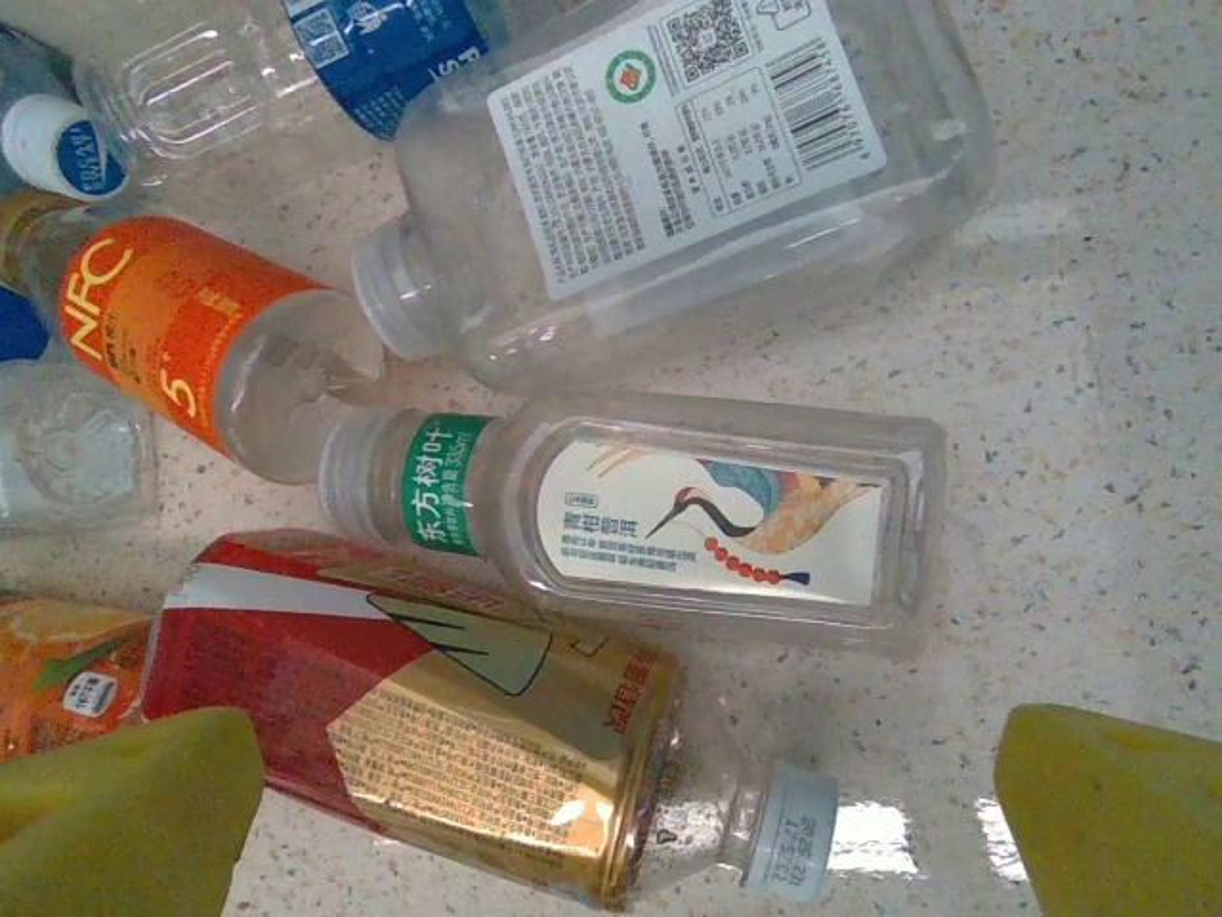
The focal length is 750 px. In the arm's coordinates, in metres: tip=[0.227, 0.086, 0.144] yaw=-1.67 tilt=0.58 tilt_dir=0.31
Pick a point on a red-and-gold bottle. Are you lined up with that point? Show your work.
Red-and-gold bottle: at (422, 728)
Spot straight below the gripper: (715, 640)
Error right in the image ≈ -0.068 m
Error up in the image ≈ -0.022 m
Image right, in the arm's axes = (cos(yaw), sin(yaw)) = (cos(-1.67), sin(-1.67)) = (-0.099, -0.995)
Image up, in the arm's axes = (-sin(yaw), cos(yaw)) = (0.995, -0.099)
Move = error right * image right + error up * image up = -0.068 * (-0.099, -0.995) + (-0.022) * (0.995, -0.099) = (-0.015, 0.070) m
Goal = tip + move = (0.227, 0.086) + (-0.015, 0.070) = (0.212, 0.156) m
Distance to move = sqrt((-0.015)^2 + 0.070^2) = 0.072 m
Lined up (within 0.02 m)? 0.072 >= 0.02, so no
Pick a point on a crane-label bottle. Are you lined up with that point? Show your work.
Crane-label bottle: at (728, 526)
Spot straight below the gripper: (715, 640)
Error right in the image ≈ 0.004 m
Error up in the image ≈ 0.026 m
Image right, in the arm's axes = (cos(yaw), sin(yaw)) = (cos(-1.67), sin(-1.67)) = (-0.099, -0.995)
Image up, in the arm's axes = (-sin(yaw), cos(yaw)) = (0.995, -0.099)
Move = error right * image right + error up * image up = 0.004 * (-0.099, -0.995) + 0.026 * (0.995, -0.099) = (0.025, -0.007) m
Goal = tip + move = (0.227, 0.086) + (0.025, -0.007) = (0.252, 0.079) m
Distance to move = sqrt(0.025^2 + (-0.007)^2) = 0.026 m
Lined up (within 0.02 m)? 0.026 >= 0.02, so no
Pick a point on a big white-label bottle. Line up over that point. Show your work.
Big white-label bottle: at (669, 170)
Spot straight below the gripper: (715, 640)
Error right in the image ≈ -0.008 m
Error up in the image ≈ 0.112 m
Image right, in the arm's axes = (cos(yaw), sin(yaw)) = (cos(-1.67), sin(-1.67)) = (-0.099, -0.995)
Image up, in the arm's axes = (-sin(yaw), cos(yaw)) = (0.995, -0.099)
Move = error right * image right + error up * image up = -0.008 * (-0.099, -0.995) + 0.112 * (0.995, -0.099) = (0.112, -0.003) m
Goal = tip + move = (0.227, 0.086) + (0.112, -0.003) = (0.339, 0.083) m
Distance to move = sqrt(0.112^2 + (-0.003)^2) = 0.112 m
Lined up to begin with (within 0.02 m)? 0.112 >= 0.02, so no
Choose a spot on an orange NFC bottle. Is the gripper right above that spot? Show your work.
Orange NFC bottle: at (163, 316)
Spot straight below the gripper: (715, 640)
Error right in the image ≈ -0.145 m
Error up in the image ≈ 0.084 m
Image right, in the arm's axes = (cos(yaw), sin(yaw)) = (cos(-1.67), sin(-1.67)) = (-0.099, -0.995)
Image up, in the arm's axes = (-sin(yaw), cos(yaw)) = (0.995, -0.099)
Move = error right * image right + error up * image up = -0.145 * (-0.099, -0.995) + 0.084 * (0.995, -0.099) = (0.098, 0.136) m
Goal = tip + move = (0.227, 0.086) + (0.098, 0.136) = (0.325, 0.222) m
Distance to move = sqrt(0.098^2 + 0.136^2) = 0.168 m
Lined up (within 0.02 m)? 0.168 >= 0.02, so no
